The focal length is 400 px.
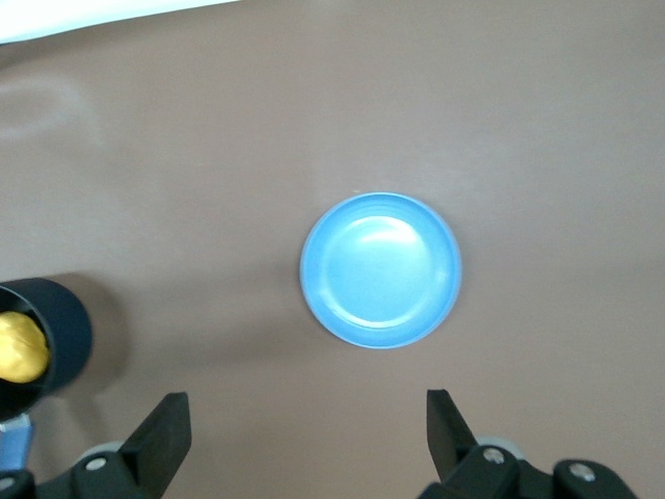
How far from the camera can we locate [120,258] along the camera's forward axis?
542 millimetres

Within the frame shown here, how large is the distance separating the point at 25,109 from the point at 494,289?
667 mm

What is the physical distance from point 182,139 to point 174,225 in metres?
0.113

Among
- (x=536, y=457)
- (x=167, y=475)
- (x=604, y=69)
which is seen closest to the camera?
(x=167, y=475)

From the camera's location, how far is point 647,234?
0.511m

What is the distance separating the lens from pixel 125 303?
54.5cm

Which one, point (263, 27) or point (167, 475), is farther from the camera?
point (263, 27)

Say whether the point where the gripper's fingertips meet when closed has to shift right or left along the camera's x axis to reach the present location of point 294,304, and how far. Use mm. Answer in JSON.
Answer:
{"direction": "left", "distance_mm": 43}

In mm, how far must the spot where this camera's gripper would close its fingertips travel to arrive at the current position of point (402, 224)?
379

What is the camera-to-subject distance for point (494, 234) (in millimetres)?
519

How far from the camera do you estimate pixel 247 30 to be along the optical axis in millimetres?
516

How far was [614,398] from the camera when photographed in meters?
0.525

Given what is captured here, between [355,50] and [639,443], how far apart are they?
0.634m

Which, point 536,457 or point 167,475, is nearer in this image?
point 167,475

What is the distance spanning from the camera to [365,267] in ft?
1.717

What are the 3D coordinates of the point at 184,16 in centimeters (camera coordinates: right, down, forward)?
(-19.6, -30.6, 51.8)

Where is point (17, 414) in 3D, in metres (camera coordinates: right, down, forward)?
(-0.393, 0.201, 0.492)

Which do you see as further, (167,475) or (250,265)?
(250,265)

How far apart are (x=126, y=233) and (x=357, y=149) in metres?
0.330

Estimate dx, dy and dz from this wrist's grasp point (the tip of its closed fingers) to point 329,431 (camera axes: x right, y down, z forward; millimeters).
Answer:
(4, 186, 380)

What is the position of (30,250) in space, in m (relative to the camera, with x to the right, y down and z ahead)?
(-0.418, -0.002, 0.546)

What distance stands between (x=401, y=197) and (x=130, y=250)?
0.368 metres

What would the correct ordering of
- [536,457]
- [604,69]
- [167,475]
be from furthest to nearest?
[536,457]
[604,69]
[167,475]

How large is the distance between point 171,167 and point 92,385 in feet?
1.053

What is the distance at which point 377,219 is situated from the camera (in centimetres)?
51.9

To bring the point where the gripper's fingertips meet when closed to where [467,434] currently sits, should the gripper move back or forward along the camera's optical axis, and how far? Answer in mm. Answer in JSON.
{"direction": "back", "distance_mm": 48}

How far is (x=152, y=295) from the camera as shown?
54.3cm
